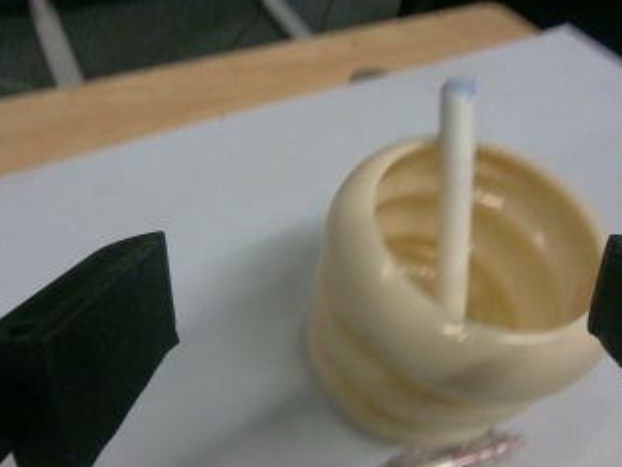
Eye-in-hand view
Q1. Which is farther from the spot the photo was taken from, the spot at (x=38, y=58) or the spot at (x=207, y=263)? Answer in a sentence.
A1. Of the spot at (x=38, y=58) and the spot at (x=207, y=263), the camera is farther from the spot at (x=38, y=58).

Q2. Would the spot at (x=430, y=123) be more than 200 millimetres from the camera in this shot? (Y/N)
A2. Y

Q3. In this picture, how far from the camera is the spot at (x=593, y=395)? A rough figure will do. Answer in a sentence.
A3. The distance between the lens and the spot at (x=593, y=395) is 208 millimetres.

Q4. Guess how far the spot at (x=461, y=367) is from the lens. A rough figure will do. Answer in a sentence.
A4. Along the camera's viewing axis, the spot at (x=461, y=367) is 118 millimetres out.

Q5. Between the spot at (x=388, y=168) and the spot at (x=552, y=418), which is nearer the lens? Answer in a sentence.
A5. In this photo, of the spot at (x=552, y=418) and the spot at (x=388, y=168), the one closer to the camera is the spot at (x=388, y=168).

